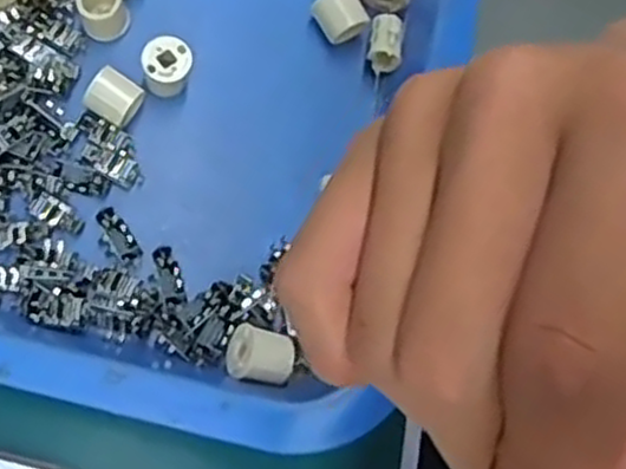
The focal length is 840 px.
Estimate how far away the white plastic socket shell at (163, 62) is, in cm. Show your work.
Endpoints: (166, 34), (166, 98)
Actual size ~ 2.6 cm
Apparent size = 98 - 34 = 64 px
Distance from the camera = focal length * actual size / apparent size = 840 * 2.6 / 64 = 34.1 cm
